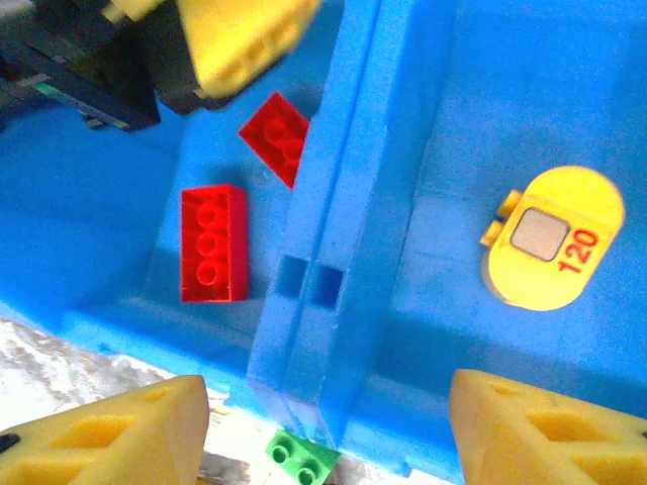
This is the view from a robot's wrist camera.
Input: If the red lego located at x=214, y=211 were stacked directly on top of the yellow lego located at x=556, y=232, which way would the red lego located at x=214, y=211 have to shift sideways in the image: left or right?
1. left
2. right
Output: 2
Input: To keep a tool well away from the red lego located at x=214, y=211, on which side of the yellow lego located at x=556, y=232 should it wait, right or left in the image?
1. left
2. right
Output: 2
